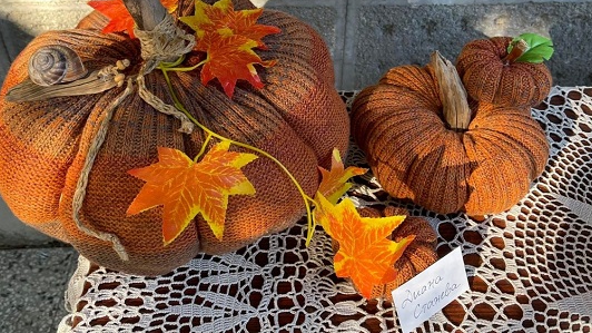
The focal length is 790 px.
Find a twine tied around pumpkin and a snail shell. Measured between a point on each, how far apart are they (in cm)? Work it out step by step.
Twine tied around pumpkin: pixel (153, 57), depth ≈ 57.0 cm
Snail shell: pixel (55, 66), depth ≈ 53.2 cm
Difference in the image plane ≈ 6.0 cm
Depth difference = 57.0 − 53.2 = 3.8 cm
Distance = √(difference in the image plane² + depth difference²) = √(6.0² + 3.8²) = 7.1 cm
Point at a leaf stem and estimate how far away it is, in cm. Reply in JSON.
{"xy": [243, 146], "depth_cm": 55.9}
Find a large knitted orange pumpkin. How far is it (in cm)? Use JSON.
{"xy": [137, 130], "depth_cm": 54.9}
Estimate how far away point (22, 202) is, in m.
0.572
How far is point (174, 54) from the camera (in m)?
0.573
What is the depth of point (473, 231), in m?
0.674
